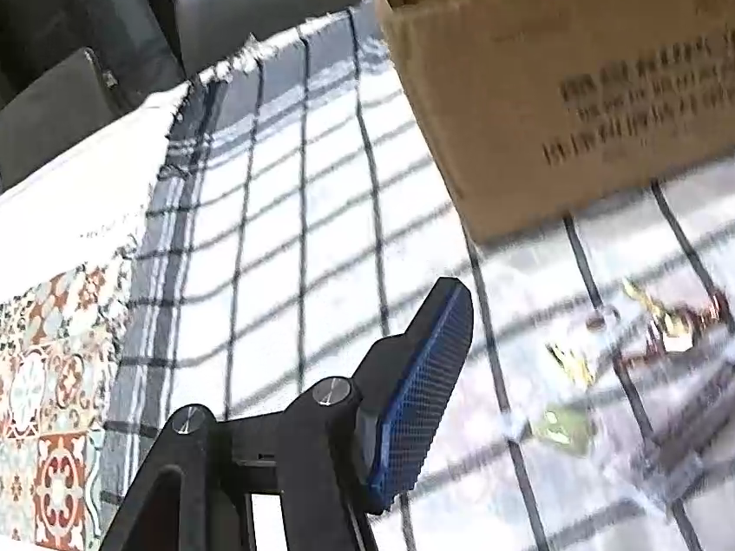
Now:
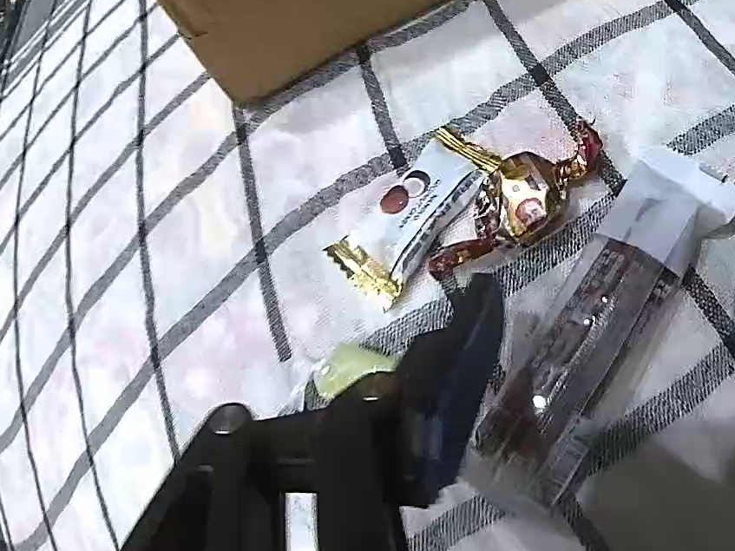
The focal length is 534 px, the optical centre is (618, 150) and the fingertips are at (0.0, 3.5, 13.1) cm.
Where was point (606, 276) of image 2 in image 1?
[721, 379]
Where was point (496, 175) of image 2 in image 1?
[662, 317]
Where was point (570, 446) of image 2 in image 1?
[687, 471]
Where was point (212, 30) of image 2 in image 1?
[472, 196]
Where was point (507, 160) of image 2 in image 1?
[669, 308]
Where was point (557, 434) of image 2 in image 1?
[681, 463]
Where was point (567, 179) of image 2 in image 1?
[706, 323]
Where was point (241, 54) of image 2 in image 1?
[487, 213]
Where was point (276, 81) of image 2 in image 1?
[503, 231]
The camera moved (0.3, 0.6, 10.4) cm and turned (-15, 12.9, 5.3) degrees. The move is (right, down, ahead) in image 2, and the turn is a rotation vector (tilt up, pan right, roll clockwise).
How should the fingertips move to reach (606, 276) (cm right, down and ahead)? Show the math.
In image 1: (721, 379)
Lens distortion: too large to triangulate
Depth ≈ 13.2 cm
Right of the camera = (x - centre x) * depth / focal length = (606 - 618) * 13.2 / 534 = -0.3 cm
Down from the camera = (y - centre y) * depth / focal length = (276 - 150) * 13.2 / 534 = 3.1 cm
Offset = (right, down, depth) - fingertips = (-0.3, 3.1, 13.2) - (0.0, 3.5, 13.1) = (-0.3, -0.4, 0.1) cm
Would the fingertips close on that exact spot? yes
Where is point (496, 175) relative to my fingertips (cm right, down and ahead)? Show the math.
In image 1: (662, 317)
Lens distortion: too large to triangulate
Depth ≈ 14.3 cm
Right of the camera = (x - centre x) * depth / focal length = (496 - 618) * 14.3 / 534 = -3.3 cm
Down from the camera = (y - centre y) * depth / focal length = (175 - 150) * 14.3 / 534 = 0.7 cm
Offset = (right, down, depth) - fingertips = (-3.3, 0.7, 14.3) - (0.0, 3.5, 13.1) = (-3.3, -2.8, 1.2) cm
Would the fingertips close on that exact spot? no
